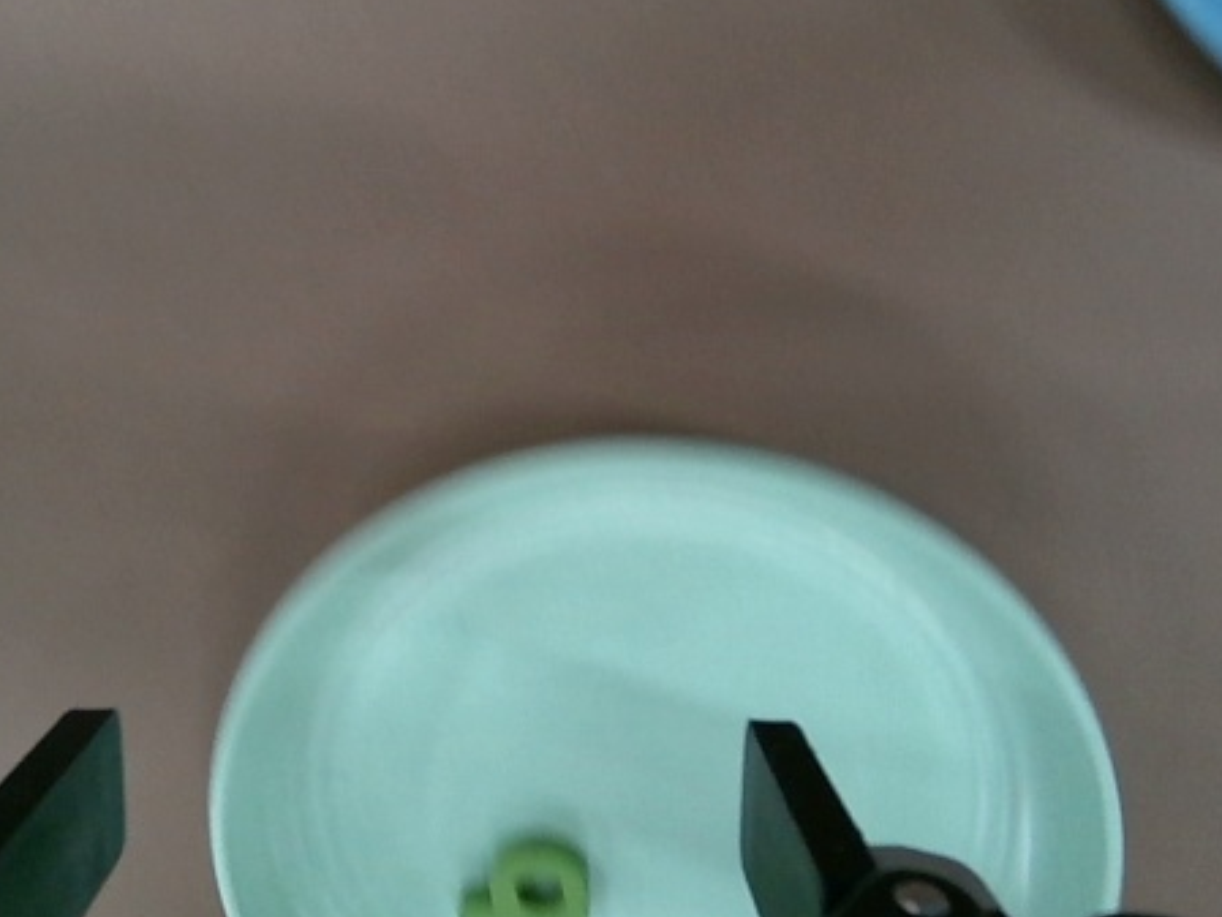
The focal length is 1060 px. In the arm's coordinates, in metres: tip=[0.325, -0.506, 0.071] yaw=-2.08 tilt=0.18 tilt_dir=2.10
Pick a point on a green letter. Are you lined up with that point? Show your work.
Green letter: pixel (523, 888)
Where the gripper would land: (480, 589)
Error right in the image ~ 0.007 m
Error up in the image ~ -0.081 m
Image right, in the arm's axes = (cos(yaw), sin(yaw)) = (cos(-2.08), sin(-2.08)) = (-0.487, -0.873)
Image up, in the arm's axes = (-sin(yaw), cos(yaw)) = (0.873, -0.487)
Move = error right * image right + error up * image up = 0.007 * (-0.487, -0.873) + (-0.081) * (0.873, -0.487) = (-0.074, 0.033) m
New position = tip + move = (0.325, -0.506) + (-0.074, 0.033) = (0.251, -0.473) m
Length of the move = sqrt((-0.074)**2 + 0.033**2) = 0.081 m
Lined up (within 0.02 m)? 0.081 >= 0.02, so no
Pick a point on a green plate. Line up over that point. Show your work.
Green plate: pixel (926, 635)
Where the gripper would land: (480, 589)
Error right in the image ~ 0.094 m
Error up in the image ~ -0.010 m
Image right, in the arm's axes = (cos(yaw), sin(yaw)) = (cos(-2.08), sin(-2.08)) = (-0.487, -0.873)
Image up, in the arm's axes = (-sin(yaw), cos(yaw)) = (0.873, -0.487)
Move = error right * image right + error up * image up = 0.094 * (-0.487, -0.873) + (-0.010) * (0.873, -0.487) = (-0.055, -0.077) m
New position = tip + move = (0.325, -0.506) + (-0.055, -0.077) = (0.270, -0.583) m
Length of the move = sqrt((-0.055)**2 + (-0.077)**2) = 0.095 m
Lined up before moving (within 0.02 m)? 0.095 >= 0.02, so no
